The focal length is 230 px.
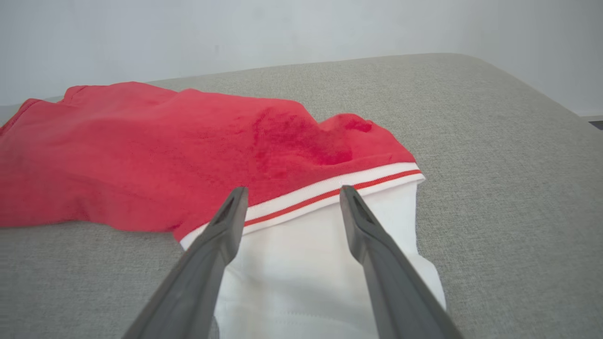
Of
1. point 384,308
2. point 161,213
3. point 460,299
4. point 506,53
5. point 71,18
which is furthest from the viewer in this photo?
point 506,53

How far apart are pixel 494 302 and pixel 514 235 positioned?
51mm

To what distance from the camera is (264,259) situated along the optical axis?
13.5 centimetres

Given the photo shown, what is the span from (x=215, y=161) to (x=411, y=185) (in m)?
0.139

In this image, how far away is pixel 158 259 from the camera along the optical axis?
0.151 metres

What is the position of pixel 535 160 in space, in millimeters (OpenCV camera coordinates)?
(199, -24, 188)

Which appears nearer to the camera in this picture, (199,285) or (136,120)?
(199,285)

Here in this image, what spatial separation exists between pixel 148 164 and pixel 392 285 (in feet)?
0.572

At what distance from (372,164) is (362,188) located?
2.0cm

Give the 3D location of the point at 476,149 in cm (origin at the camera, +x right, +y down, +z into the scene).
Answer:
(15.3, -3.4, 19.8)

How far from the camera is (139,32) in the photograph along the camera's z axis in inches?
19.28

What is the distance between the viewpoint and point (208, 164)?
16.2cm

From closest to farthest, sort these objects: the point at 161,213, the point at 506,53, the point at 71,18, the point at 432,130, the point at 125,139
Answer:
the point at 161,213 < the point at 125,139 < the point at 432,130 < the point at 71,18 < the point at 506,53

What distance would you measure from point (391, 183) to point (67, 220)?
242 mm

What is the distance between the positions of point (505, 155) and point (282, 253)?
8.09 inches

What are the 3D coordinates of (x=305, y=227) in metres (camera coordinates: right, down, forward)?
(0.002, 0.025, 0.146)

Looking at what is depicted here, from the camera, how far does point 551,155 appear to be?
0.192 m

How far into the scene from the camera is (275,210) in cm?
15.0

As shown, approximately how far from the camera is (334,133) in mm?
173

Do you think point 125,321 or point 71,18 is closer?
point 125,321

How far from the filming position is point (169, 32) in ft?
1.619

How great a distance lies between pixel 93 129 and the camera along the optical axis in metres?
0.181

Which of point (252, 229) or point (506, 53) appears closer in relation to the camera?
point (252, 229)
